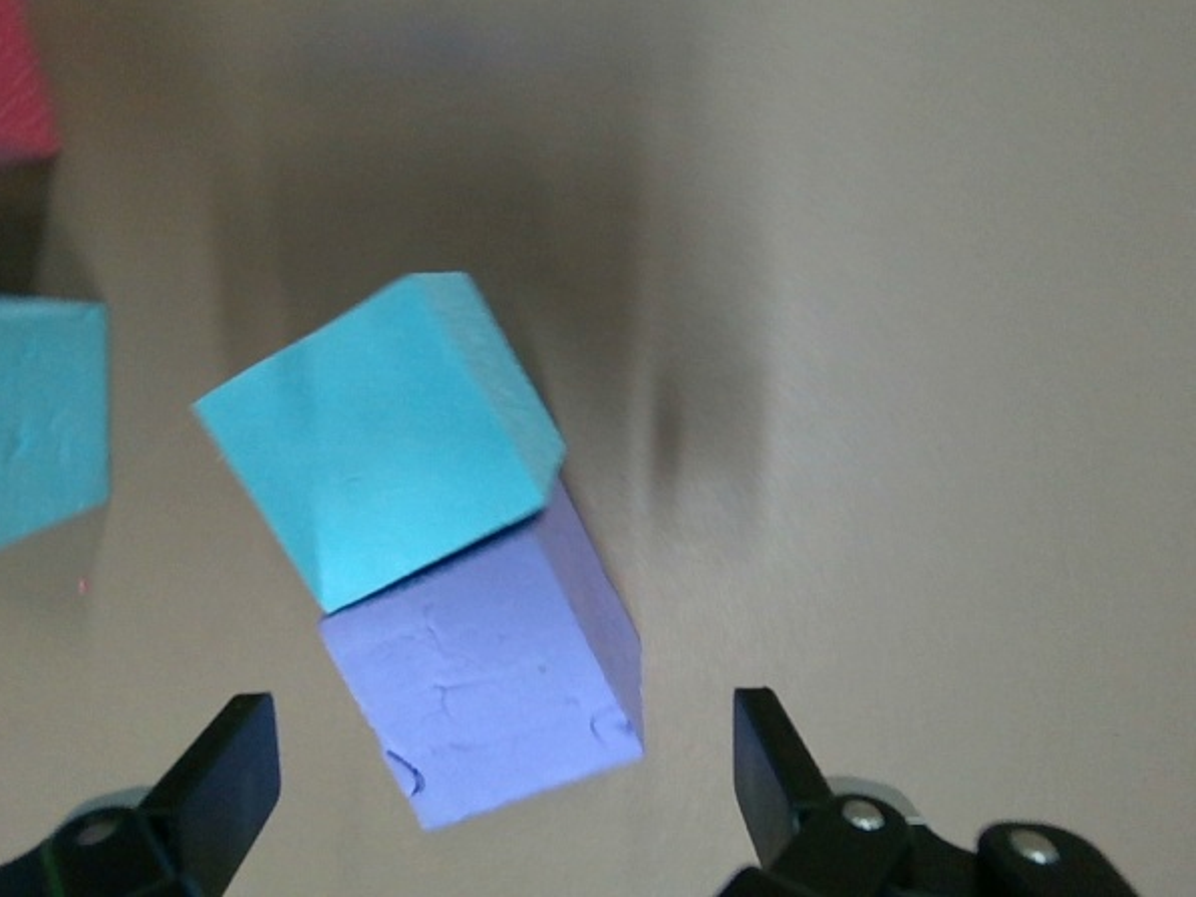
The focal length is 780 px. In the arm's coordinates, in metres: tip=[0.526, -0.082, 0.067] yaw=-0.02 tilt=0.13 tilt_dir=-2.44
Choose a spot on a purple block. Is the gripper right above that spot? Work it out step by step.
Purple block: pixel (494, 671)
Spot straight below the gripper: (520, 652)
Error right in the picture ≈ -0.006 m
Error up in the picture ≈ -0.005 m
Picture right, in the arm's axes = (cos(yaw), sin(yaw)) = (cos(-0.02), sin(-0.02)) = (1.000, -0.020)
Picture up, in the arm's axes = (-sin(yaw), cos(yaw)) = (0.020, 1.000)
Move = error right × picture right + error up × picture up = -0.006 × (1.000, -0.020) + (-0.005) × (0.020, 1.000) = (-0.006, -0.005) m
New position = tip + move = (0.526, -0.082) + (-0.006, -0.005) = (0.520, -0.087) m
Distance to move = √((-0.006)² + (-0.005)²) = 0.008 m
Lined up (within 0.02 m)? 0.008 < 0.02, so yes
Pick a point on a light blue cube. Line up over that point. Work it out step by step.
Light blue cube: pixel (7, 370)
Spot straight below the gripper: (520, 652)
Error right in the picture ≈ -0.134 m
Error up in the picture ≈ 0.065 m
Picture right, in the arm's axes = (cos(yaw), sin(yaw)) = (cos(-0.02), sin(-0.02)) = (1.000, -0.020)
Picture up, in the arm's axes = (-sin(yaw), cos(yaw)) = (0.020, 1.000)
Move = error right × picture right + error up × picture up = -0.134 × (1.000, -0.020) + 0.065 × (0.020, 1.000) = (-0.133, 0.068) m
New position = tip + move = (0.526, -0.082) + (-0.133, 0.068) = (0.393, -0.014) m
Distance to move = √((-0.133)² + 0.068²) = 0.149 m
Lined up before moving (within 0.02 m)? 0.149 ≥ 0.02, so no
